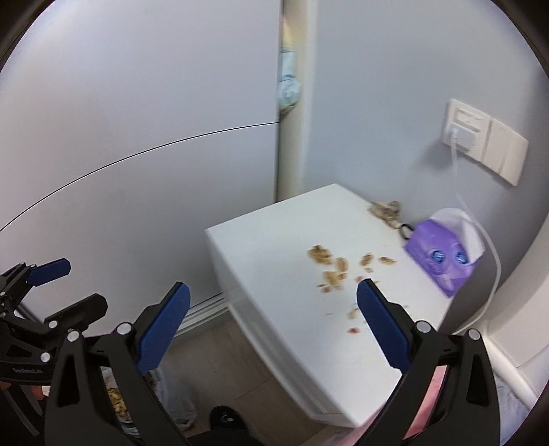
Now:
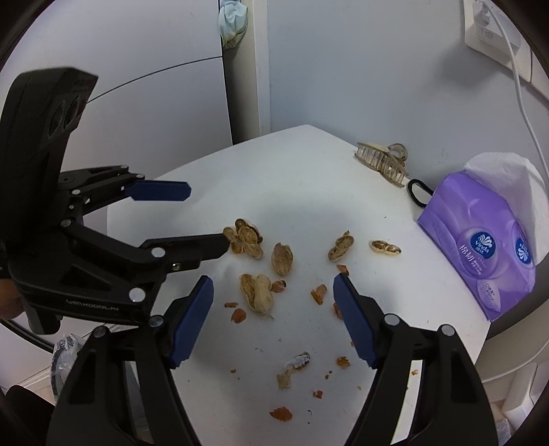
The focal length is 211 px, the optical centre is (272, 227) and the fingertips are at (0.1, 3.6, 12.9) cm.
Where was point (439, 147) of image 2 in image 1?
[420, 204]
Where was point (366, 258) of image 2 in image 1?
[376, 265]
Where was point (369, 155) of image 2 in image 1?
[376, 209]
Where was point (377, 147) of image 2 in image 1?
[382, 204]
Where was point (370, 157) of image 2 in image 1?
[377, 210]
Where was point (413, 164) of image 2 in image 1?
[405, 214]
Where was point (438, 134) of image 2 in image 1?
[420, 196]
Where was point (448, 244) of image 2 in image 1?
[421, 258]
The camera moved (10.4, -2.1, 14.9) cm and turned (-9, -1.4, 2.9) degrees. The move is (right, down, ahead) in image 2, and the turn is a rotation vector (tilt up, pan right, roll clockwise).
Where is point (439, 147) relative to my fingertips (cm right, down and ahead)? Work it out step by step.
Match in image 1: (420, 204)
Lens distortion: too large to triangulate
Depth by eye ~ 17.8 cm
Right of the camera ~ 20.0 cm
Down from the camera ~ -9.6 cm
From the fingertips = (right, down, depth) - fingertips = (20.0, -9.6, 17.8) - (0.1, 3.6, 12.9) = (19.9, -13.2, 4.9) cm
Between the fingers? no
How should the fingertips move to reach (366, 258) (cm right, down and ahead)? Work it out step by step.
Match in image 1: (376, 265)
Lens distortion: too large to triangulate
Depth by eye ~ 15.3 cm
Right of the camera ~ 7.4 cm
Down from the camera ~ 2.5 cm
From the fingertips = (right, down, depth) - fingertips = (7.4, 2.5, 15.3) - (0.1, 3.6, 12.9) = (7.3, -1.1, 2.4) cm
Between the fingers? no
